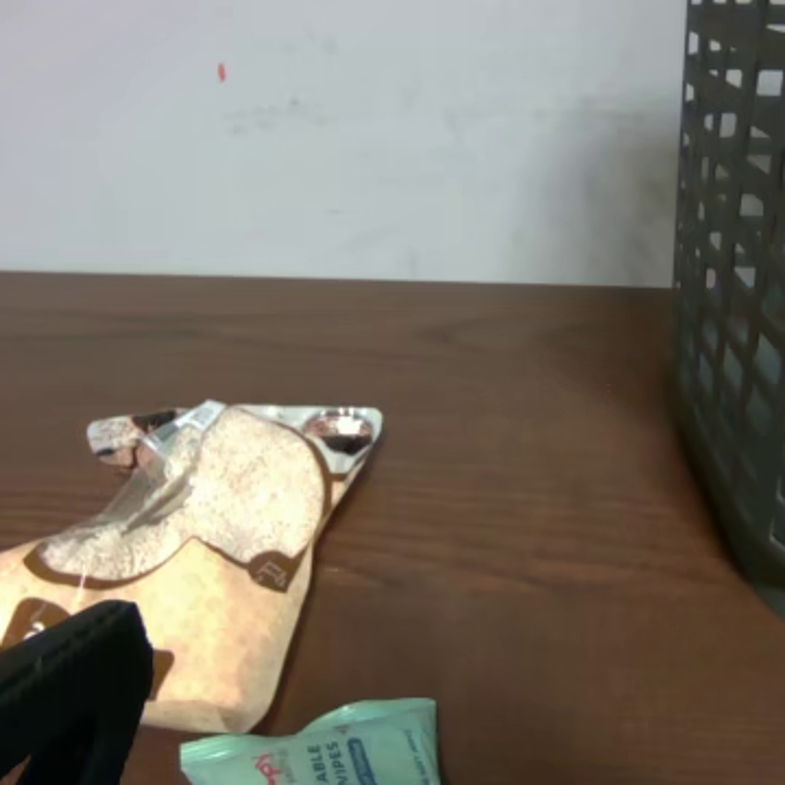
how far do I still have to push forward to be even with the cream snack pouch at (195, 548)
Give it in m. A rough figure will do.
around 0.18 meters
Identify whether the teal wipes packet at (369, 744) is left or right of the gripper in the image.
left
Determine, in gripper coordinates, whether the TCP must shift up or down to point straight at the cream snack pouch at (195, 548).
down
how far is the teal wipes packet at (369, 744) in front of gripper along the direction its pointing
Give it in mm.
around 83 millimeters
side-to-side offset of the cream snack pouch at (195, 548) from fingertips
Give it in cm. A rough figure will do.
13 centimeters left
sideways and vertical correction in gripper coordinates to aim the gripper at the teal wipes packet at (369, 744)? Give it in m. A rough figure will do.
0.04 meters left and 0.13 meters down
